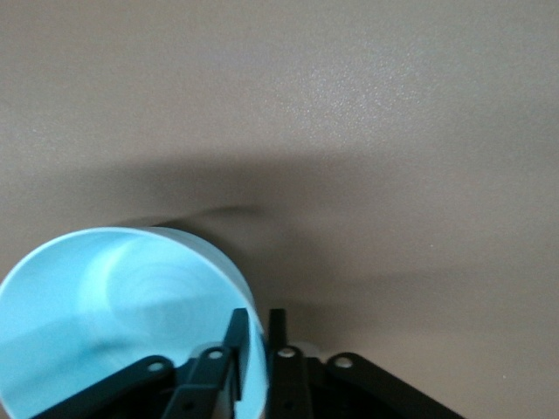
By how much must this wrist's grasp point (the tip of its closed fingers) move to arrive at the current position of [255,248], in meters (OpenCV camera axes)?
(-0.002, -0.041, 0.007)

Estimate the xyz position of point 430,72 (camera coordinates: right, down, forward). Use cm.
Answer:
(6.7, -6.2, 15.1)

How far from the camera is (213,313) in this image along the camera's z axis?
0.565 feet

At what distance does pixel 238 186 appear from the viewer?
164 millimetres

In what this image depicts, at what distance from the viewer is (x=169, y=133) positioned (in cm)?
16.0

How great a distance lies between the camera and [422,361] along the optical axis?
177 mm

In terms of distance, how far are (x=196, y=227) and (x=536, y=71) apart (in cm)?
17.3

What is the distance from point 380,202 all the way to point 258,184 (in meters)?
0.059

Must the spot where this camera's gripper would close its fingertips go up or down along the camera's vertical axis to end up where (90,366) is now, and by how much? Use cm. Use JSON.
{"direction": "down", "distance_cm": 1.9}

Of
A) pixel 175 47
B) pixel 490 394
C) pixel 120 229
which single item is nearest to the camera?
pixel 120 229

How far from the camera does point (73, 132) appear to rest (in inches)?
6.38

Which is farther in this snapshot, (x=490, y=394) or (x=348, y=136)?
(x=490, y=394)

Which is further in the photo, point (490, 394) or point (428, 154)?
point (490, 394)

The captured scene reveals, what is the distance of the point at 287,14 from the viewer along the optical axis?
0.149m

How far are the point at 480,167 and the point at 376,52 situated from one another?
0.072m

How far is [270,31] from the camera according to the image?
151 millimetres

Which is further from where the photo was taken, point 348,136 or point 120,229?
point 348,136

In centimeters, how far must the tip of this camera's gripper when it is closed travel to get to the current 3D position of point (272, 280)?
2.7

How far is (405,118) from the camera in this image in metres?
0.155

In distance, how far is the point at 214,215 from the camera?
0.551ft

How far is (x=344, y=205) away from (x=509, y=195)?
7.8 cm

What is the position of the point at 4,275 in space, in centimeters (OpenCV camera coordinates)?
(-14.9, 3.5, 18.0)

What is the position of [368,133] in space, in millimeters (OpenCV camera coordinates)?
(40, -36, 157)

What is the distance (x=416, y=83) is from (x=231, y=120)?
86 mm

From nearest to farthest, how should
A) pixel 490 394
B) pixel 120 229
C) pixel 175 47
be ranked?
pixel 120 229
pixel 175 47
pixel 490 394

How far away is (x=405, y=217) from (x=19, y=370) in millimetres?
187

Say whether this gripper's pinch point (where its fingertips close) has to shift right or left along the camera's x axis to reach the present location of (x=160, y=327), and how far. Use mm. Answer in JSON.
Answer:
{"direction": "left", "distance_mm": 52}
